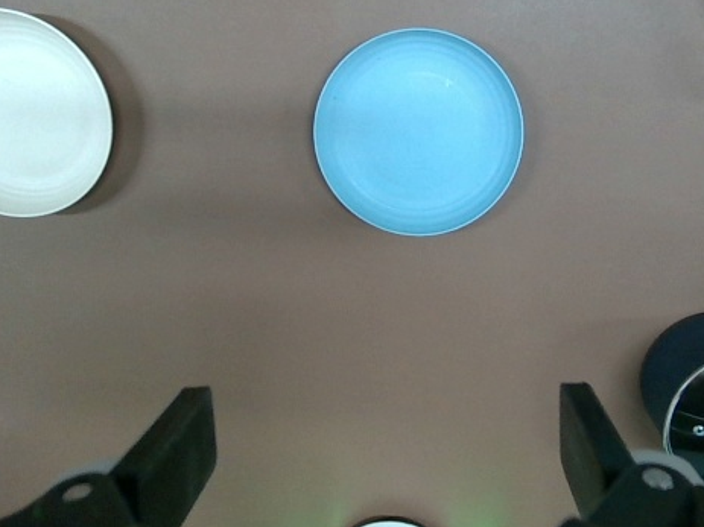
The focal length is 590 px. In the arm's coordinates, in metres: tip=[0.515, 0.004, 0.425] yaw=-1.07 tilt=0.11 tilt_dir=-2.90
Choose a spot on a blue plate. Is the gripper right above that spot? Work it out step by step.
Blue plate: pixel (418, 132)
Where the gripper would land: (424, 143)
Offset right in the picture ≈ -0.005 m
Offset up in the picture ≈ 0.010 m
Picture right, in the arm's axes = (cos(yaw), sin(yaw)) = (cos(-1.07), sin(-1.07)) = (0.480, -0.877)
Picture up, in the arm's axes = (-sin(yaw), cos(yaw)) = (0.877, 0.480)
Move = offset right × picture right + offset up × picture up = -0.005 × (0.480, -0.877) + 0.010 × (0.877, 0.480) = (0.006, 0.009) m
Goal = tip + move = (0.515, 0.004) + (0.006, 0.009) = (0.521, 0.013) m
Distance to move = √(0.006² + 0.009²) = 0.011 m
Lined up (within 0.02 m)? 0.011 < 0.02, so yes
